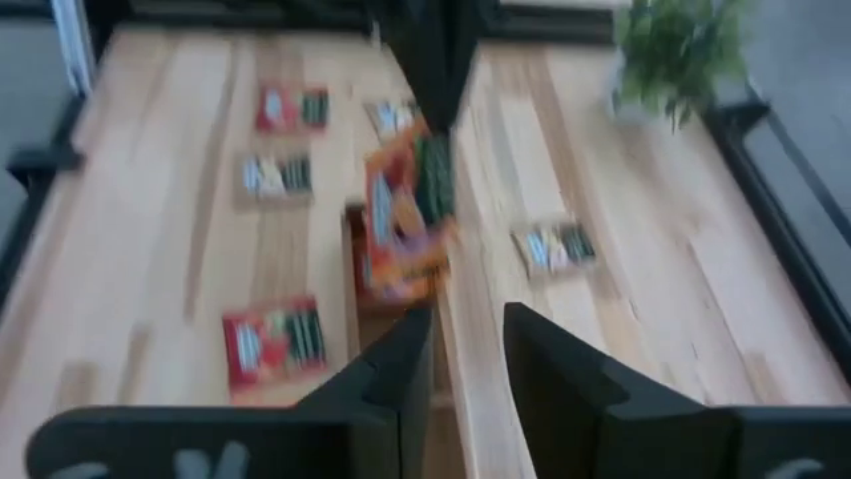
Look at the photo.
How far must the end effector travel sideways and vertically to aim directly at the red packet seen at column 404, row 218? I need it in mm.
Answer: 20mm left, 1mm up.
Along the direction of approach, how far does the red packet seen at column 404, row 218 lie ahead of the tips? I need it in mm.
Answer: About 79mm.
